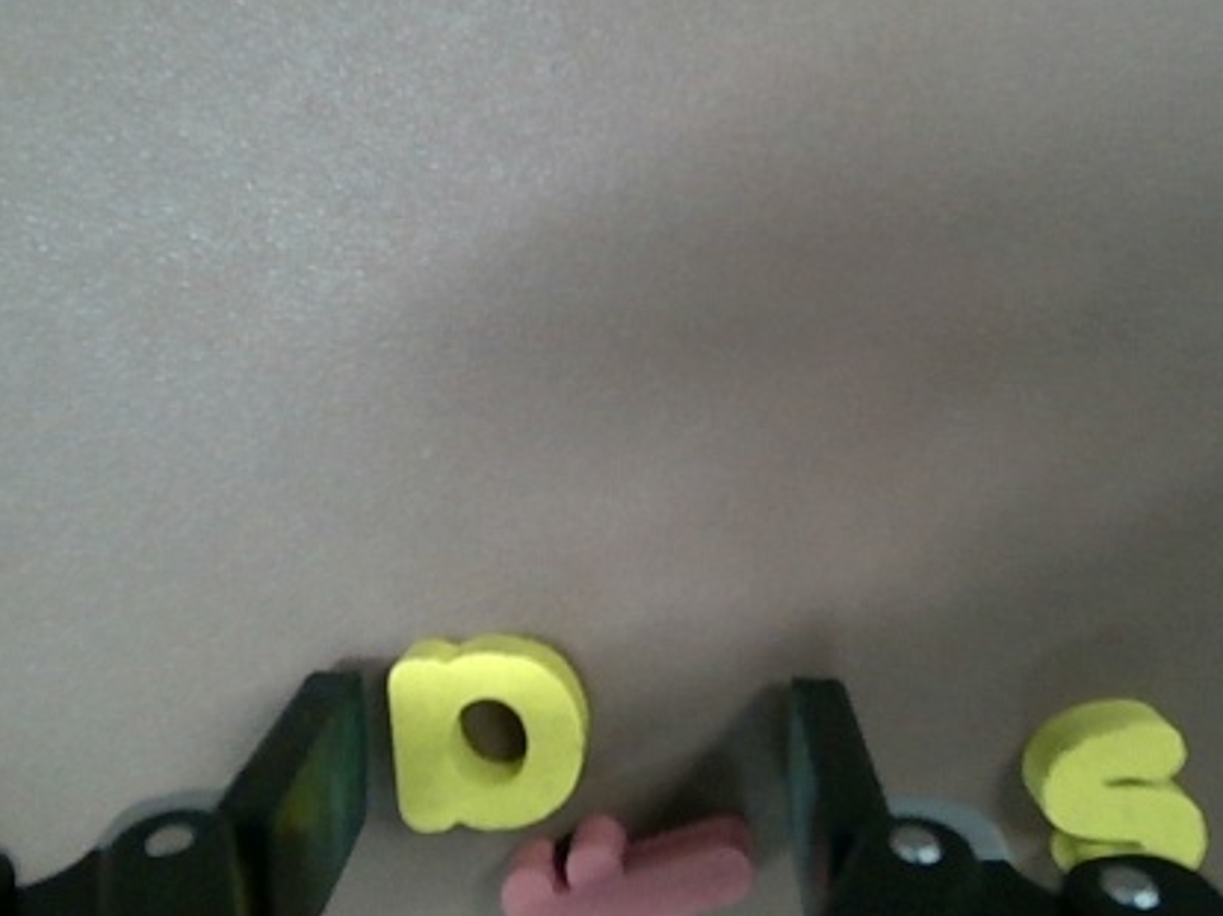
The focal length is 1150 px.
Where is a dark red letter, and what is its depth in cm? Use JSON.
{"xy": [627, 882], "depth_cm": 14.9}
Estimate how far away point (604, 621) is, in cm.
15.6
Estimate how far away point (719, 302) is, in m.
0.152
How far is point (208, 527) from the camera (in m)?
0.156
